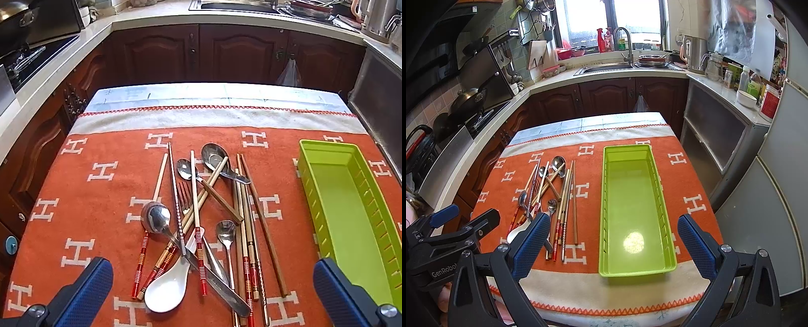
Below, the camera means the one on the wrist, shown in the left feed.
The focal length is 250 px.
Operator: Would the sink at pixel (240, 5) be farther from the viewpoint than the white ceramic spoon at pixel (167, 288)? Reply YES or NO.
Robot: YES
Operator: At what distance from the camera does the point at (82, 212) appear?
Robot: around 33.6 cm
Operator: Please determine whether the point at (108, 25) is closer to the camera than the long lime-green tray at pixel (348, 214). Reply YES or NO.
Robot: NO
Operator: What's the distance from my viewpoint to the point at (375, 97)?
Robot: around 81.2 cm
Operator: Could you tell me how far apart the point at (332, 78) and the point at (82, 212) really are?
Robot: around 113.2 cm
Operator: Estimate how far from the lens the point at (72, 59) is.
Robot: around 57.8 cm
